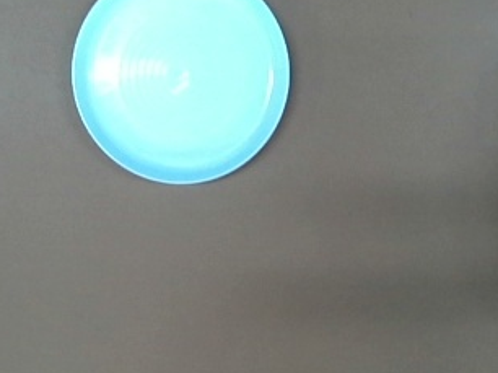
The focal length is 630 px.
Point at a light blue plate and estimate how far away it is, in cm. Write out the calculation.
Location: (179, 52)
Edge pixels: (74, 73), (288, 73)
Apparent span = 288 - 74 = 214 px
Physical span ≈ 18.4 cm
Distance = focal length × physical span / apparent span = 630 × 18.4 / 214 = 54.2 cm
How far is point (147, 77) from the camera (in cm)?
55.0
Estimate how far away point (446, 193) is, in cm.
56.7
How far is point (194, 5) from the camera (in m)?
0.540
